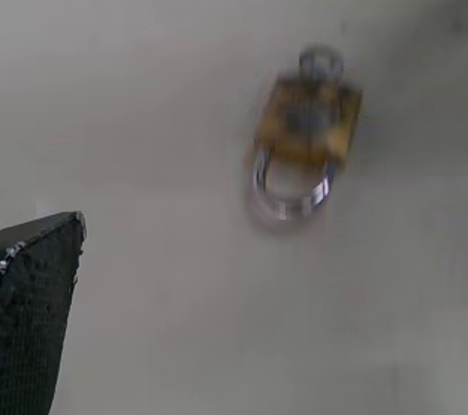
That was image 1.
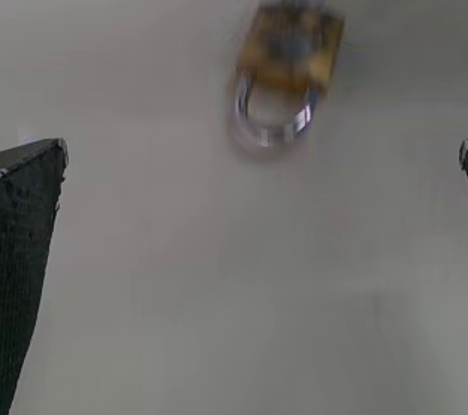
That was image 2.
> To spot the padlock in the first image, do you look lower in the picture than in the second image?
yes
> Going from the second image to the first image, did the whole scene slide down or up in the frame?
down
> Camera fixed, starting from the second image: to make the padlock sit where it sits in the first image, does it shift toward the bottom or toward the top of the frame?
toward the bottom
